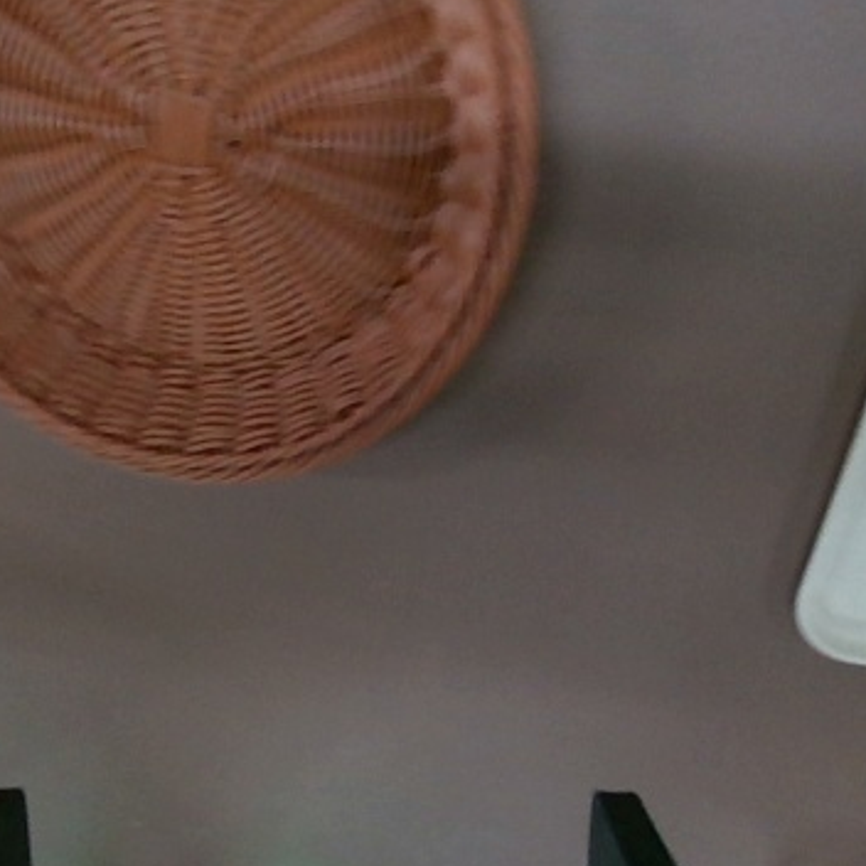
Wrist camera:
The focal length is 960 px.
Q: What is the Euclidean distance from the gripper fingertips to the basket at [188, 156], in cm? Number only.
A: 32.6
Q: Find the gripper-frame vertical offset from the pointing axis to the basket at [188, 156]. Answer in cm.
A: 15.7 up
